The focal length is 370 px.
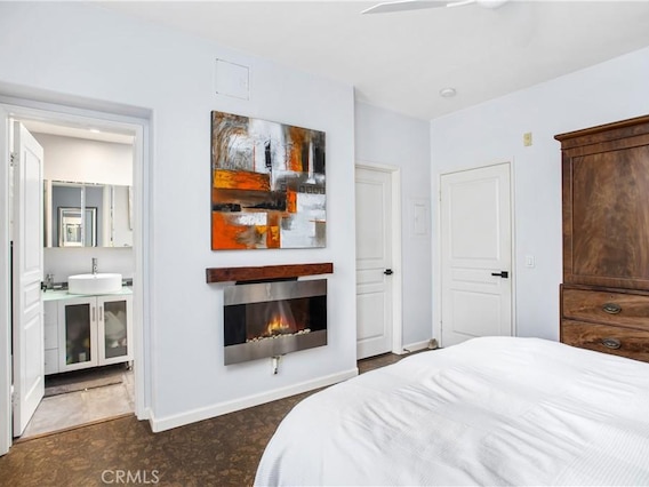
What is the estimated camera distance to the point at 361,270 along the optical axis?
3.92 meters

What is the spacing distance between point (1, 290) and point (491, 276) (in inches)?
159

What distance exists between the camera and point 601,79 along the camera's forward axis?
3081 millimetres

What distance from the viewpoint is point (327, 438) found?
1038 mm

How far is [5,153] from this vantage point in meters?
2.17

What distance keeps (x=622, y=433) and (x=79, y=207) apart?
4500mm

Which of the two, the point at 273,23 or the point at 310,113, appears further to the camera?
the point at 310,113

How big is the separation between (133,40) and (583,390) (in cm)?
298

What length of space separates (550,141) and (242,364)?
3.25 metres

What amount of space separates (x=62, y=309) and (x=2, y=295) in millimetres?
1350

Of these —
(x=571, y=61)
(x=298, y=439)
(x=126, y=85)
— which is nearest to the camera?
(x=298, y=439)

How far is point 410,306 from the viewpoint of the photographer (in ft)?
13.9

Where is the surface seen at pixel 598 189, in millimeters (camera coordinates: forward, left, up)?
(2528, -1813, 361)

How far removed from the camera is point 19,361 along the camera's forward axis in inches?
91.2

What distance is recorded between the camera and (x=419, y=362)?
1607 mm

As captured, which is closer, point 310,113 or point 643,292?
point 643,292

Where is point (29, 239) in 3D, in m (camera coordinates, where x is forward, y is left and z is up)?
(2.53, 2.09, 0.03)

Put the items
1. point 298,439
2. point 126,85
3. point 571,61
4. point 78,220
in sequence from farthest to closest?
1. point 78,220
2. point 571,61
3. point 126,85
4. point 298,439

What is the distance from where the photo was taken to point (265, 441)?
7.53 ft

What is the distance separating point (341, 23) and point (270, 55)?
2.12ft

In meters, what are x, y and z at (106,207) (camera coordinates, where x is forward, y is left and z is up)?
(3.95, 2.39, 0.39)

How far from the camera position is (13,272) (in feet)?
7.50
